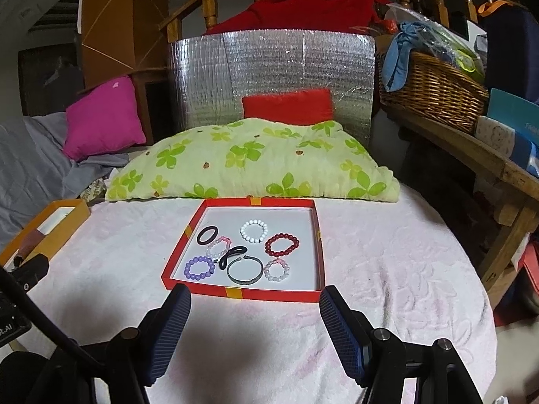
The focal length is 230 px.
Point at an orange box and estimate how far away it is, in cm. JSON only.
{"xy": [71, 220], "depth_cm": 53.2}
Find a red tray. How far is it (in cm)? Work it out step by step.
Pixel: (319, 258)
Opposite edges: (175, 247), (322, 251)
Size in pixels = √((322 − 175)² + (251 − 247)²) = 147 px
Actual size ≈ 27.9 cm
Distance = focal length × actual size / size in pixels = 230 × 27.9 / 147 = 43.7 cm
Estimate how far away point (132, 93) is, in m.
0.812
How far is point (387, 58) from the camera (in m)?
0.483
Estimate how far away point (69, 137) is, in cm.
72.1
